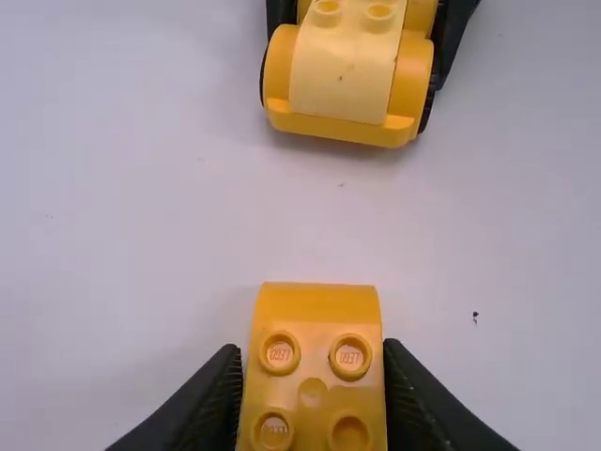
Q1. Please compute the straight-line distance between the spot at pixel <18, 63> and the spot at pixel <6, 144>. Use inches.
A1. The distance separating the spot at pixel <18, 63> and the spot at pixel <6, 144> is roughly 2.1 inches.

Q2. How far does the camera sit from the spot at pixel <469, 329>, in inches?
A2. The distance between the lens and the spot at pixel <469, 329> is 4.2 inches.

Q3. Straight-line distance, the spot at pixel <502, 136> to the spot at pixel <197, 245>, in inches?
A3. From the spot at pixel <502, 136> to the spot at pixel <197, 245> it is 4.8 inches.

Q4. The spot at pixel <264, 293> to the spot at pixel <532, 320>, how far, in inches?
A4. A string stretched from the spot at pixel <264, 293> to the spot at pixel <532, 320> would measure 3.1 inches.

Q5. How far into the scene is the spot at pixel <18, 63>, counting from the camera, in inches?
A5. The spot at pixel <18, 63> is at a depth of 6.9 inches.

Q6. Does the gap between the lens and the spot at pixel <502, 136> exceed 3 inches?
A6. yep

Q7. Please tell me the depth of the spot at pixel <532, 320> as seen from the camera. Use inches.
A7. Looking through the camera, the spot at pixel <532, 320> is about 4.2 inches away.

